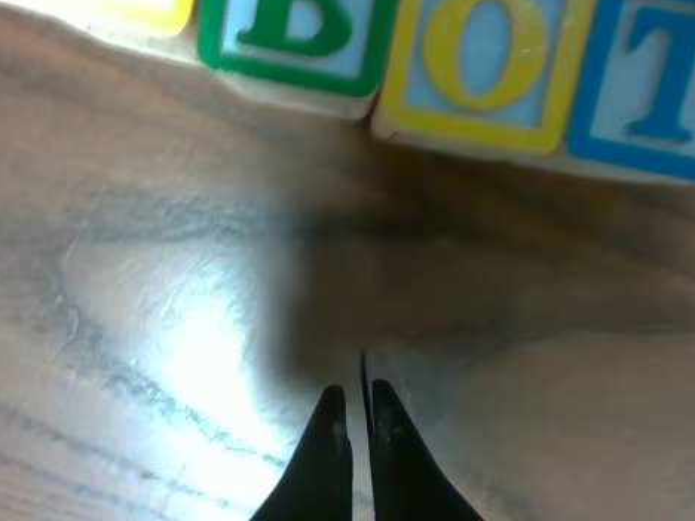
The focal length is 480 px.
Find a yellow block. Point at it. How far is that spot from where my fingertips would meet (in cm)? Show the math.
Where the fingertips would meet: at (346, 428), depth ~ 9.5 cm
Yellow block: at (465, 126), depth ~ 7.8 cm
Ahead = object depth - fingertip depth = 7.8 - 9.5 = -1.7 cm
Right of the fingertips ~ 1.9 cm
Down from the fingertips ~ -5.5 cm
Distance = sqrt(ahead**2 + right**2 + down**2) = sqrt((-1.7)**2 + 1.9**2 + (-5.5)**2) = 6.1 cm
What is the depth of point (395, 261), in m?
0.11
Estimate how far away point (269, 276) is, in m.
0.11
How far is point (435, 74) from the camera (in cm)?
7.6
